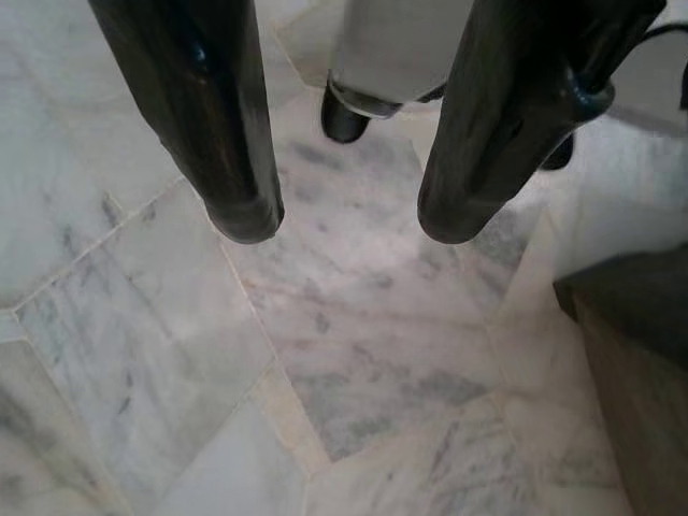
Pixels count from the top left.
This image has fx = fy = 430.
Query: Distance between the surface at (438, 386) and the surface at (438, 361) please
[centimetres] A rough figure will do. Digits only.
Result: 4
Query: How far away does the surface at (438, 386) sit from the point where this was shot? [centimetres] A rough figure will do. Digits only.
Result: 68
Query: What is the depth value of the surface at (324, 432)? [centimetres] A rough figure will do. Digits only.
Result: 68
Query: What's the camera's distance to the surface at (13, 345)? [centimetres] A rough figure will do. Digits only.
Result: 63
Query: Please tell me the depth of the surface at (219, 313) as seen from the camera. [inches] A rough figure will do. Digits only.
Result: 25
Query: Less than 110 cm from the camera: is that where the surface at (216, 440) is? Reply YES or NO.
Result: YES
